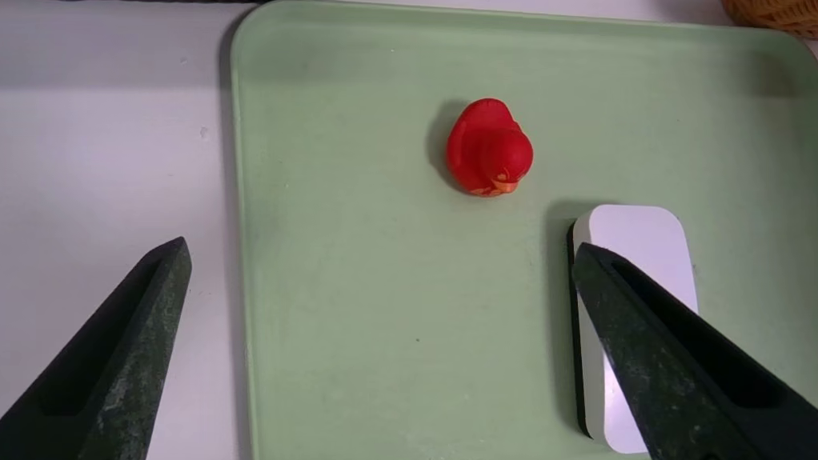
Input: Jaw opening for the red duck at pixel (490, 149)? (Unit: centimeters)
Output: about 4.1 centimeters
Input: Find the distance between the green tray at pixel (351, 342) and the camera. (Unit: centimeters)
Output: about 26.2 centimeters
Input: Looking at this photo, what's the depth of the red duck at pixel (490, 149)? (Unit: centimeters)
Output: about 25.4 centimeters
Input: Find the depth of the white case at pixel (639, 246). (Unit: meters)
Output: about 0.272 meters
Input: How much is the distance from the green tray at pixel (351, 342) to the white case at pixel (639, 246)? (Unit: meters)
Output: about 0.161 meters
